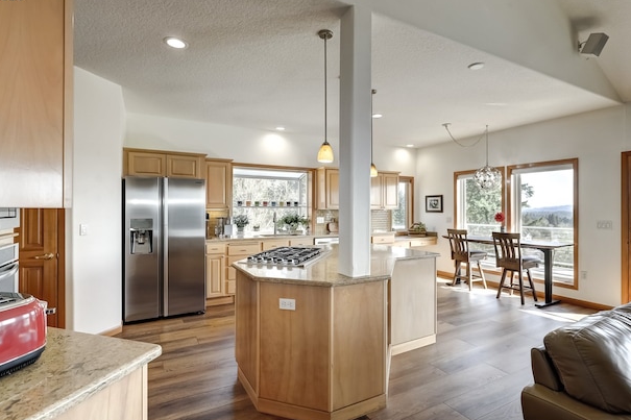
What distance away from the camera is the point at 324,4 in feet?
6.87

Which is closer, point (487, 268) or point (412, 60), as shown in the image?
point (412, 60)

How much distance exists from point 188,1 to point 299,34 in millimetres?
810

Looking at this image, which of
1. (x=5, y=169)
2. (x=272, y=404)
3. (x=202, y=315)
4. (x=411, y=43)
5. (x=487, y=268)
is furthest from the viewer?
(x=487, y=268)

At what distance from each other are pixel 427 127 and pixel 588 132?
2103 mm

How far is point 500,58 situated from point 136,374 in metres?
3.41

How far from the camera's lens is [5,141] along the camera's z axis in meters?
0.81

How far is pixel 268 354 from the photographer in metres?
2.12

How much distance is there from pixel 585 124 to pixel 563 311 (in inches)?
101

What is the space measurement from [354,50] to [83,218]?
3.01 metres

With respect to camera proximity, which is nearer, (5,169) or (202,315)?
(5,169)

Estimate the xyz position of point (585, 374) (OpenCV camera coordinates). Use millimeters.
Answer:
(1087, 664, 1322)

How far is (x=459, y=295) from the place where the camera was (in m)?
5.06

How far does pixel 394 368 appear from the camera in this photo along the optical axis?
2809 millimetres

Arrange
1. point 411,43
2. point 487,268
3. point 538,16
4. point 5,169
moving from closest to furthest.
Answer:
point 5,169 → point 411,43 → point 538,16 → point 487,268

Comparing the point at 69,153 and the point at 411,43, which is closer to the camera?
the point at 69,153

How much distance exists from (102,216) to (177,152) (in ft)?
4.12

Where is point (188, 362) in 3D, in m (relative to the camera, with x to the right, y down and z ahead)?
(-1.13, 1.34, 2.84)

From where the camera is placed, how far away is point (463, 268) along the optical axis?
247 inches

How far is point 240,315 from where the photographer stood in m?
2.53

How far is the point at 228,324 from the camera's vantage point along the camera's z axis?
380 centimetres

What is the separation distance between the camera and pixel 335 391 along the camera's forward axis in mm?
2027

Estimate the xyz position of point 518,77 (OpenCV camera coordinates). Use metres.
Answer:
(2.04, -1.33, 3.27)
